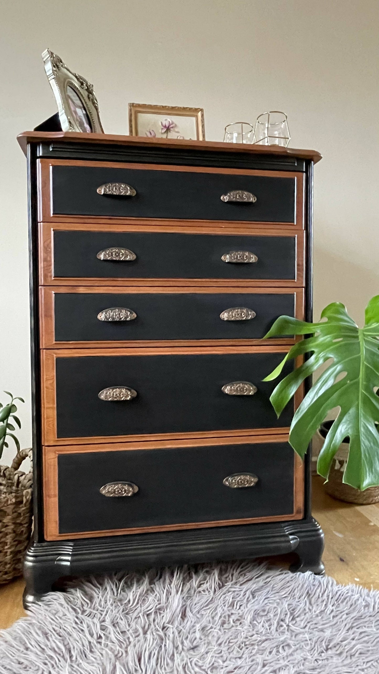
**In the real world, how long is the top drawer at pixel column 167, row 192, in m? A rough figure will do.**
0.6 meters

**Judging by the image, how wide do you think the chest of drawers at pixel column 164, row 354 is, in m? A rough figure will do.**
0.6 meters

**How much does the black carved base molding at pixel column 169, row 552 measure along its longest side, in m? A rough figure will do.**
0.7 meters

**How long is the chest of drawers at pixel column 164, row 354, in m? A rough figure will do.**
1.0 meters

